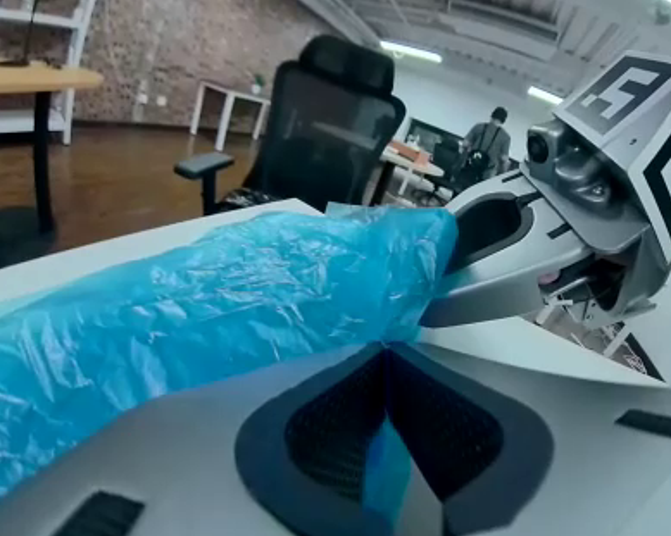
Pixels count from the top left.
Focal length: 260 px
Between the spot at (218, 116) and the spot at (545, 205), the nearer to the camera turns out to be the spot at (545, 205).
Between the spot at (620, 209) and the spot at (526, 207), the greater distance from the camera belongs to the spot at (526, 207).
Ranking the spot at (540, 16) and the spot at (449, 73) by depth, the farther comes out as the spot at (449, 73).
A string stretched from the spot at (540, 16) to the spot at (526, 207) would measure 3956 millimetres.
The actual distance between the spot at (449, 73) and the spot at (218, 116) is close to 4353 millimetres.
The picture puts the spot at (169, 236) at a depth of 188 millimetres.
